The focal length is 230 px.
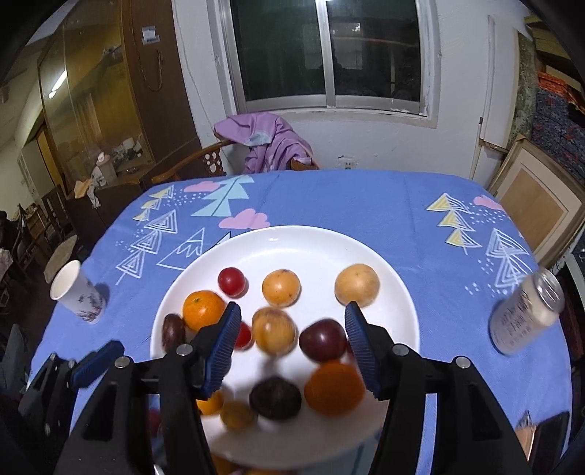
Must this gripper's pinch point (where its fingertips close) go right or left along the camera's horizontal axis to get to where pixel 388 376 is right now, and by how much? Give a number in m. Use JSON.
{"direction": "right", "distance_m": 0.033}

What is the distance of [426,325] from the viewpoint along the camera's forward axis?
199 mm

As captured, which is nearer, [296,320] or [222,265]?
[296,320]

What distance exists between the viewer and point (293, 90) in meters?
1.057

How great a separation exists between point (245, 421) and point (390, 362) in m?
0.130

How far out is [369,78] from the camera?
0.904 metres

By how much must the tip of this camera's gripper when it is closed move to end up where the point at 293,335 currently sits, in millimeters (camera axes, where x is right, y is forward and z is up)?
(-2, 51, -36)

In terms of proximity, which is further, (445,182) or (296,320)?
(445,182)

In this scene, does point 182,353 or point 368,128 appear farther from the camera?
point 368,128

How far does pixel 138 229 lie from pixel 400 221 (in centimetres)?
48.7

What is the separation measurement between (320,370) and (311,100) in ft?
4.296

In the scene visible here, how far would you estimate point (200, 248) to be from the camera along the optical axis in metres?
0.323

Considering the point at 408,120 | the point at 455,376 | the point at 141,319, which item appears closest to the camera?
the point at 455,376

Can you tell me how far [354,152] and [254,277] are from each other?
110.2 centimetres

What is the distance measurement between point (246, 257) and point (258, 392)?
6.42 inches

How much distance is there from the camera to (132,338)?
217 millimetres

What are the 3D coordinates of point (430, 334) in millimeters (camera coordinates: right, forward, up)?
(142, 191, -88)

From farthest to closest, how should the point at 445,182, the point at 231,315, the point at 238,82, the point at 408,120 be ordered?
the point at 238,82, the point at 408,120, the point at 445,182, the point at 231,315

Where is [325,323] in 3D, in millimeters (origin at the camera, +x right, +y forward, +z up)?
(25, 174, -60)

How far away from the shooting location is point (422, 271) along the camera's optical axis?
248 mm

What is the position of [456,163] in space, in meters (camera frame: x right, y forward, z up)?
(0.945, 0.987, 0.499)

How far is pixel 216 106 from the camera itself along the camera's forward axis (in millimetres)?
1041

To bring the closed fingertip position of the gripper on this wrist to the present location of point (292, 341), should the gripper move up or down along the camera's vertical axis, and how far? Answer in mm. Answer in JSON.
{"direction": "down", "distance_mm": 42}

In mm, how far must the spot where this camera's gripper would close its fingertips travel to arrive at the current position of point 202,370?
70

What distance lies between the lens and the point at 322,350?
0.164 meters

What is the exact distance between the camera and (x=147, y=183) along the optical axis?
839mm

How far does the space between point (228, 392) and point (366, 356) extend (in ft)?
0.508
